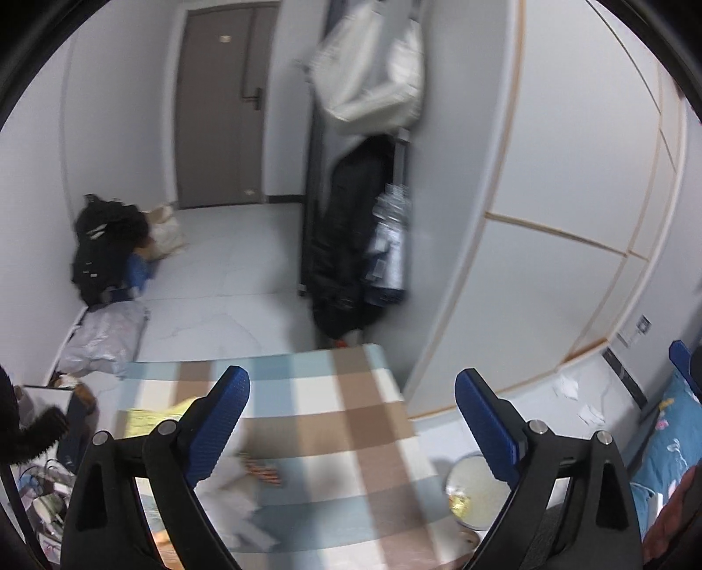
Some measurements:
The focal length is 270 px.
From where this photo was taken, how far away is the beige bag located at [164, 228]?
around 121.8 cm
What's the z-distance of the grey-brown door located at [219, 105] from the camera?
around 158.6 cm
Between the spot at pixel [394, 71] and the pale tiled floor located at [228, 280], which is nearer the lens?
the spot at pixel [394, 71]
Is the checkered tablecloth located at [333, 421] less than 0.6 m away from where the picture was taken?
yep
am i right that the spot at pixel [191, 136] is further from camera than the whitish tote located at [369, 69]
yep
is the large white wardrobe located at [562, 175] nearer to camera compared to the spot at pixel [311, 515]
nope
